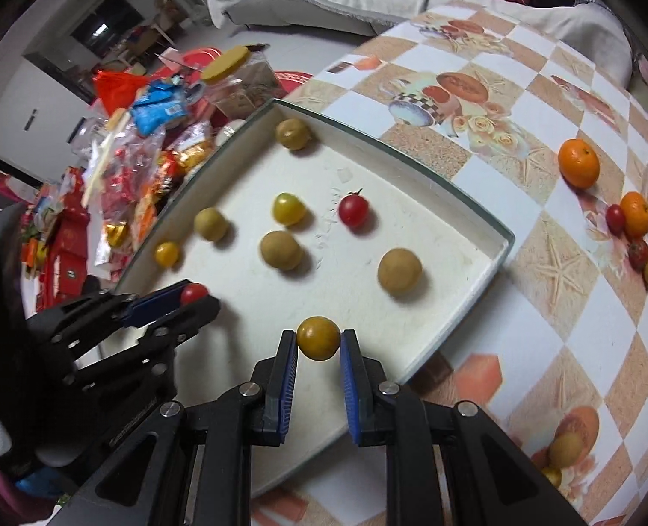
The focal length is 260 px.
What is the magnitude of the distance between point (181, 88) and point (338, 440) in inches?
29.28

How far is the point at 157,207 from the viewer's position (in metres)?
0.410

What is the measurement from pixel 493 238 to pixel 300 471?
0.189 meters

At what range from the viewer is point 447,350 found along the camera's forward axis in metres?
0.134

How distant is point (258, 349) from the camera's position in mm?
163

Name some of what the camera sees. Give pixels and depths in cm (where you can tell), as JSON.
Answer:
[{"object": "table", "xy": [537, 109]}, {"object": "yellow cherry tomato", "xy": [318, 338], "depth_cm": 11.4}]

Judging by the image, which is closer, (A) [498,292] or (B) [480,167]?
(A) [498,292]

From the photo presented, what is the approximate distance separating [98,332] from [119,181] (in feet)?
1.495

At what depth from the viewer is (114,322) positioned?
0.416 ft

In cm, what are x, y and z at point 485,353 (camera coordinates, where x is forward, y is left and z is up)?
(12.5, -9.4, -5.2)

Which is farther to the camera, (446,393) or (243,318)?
(243,318)

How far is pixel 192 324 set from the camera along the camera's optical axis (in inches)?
5.35

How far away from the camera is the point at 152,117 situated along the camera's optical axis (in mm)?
426

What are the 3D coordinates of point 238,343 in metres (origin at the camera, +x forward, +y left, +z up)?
(0.168, 0.059, -0.055)

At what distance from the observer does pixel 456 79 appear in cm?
18.3

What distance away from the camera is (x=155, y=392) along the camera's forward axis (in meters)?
0.087

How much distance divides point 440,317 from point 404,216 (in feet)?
0.218

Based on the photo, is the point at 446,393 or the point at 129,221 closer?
the point at 446,393
